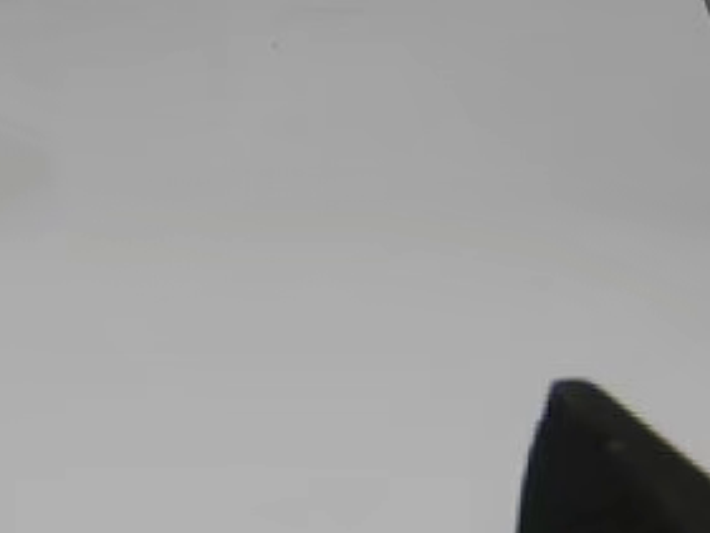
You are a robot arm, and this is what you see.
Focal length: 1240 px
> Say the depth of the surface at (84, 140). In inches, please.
16.5
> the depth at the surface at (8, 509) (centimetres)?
33.3
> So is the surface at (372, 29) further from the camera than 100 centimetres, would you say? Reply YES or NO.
NO
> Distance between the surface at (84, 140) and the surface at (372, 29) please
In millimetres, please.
121
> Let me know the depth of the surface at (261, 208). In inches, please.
16.1
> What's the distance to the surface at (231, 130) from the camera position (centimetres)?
42.9
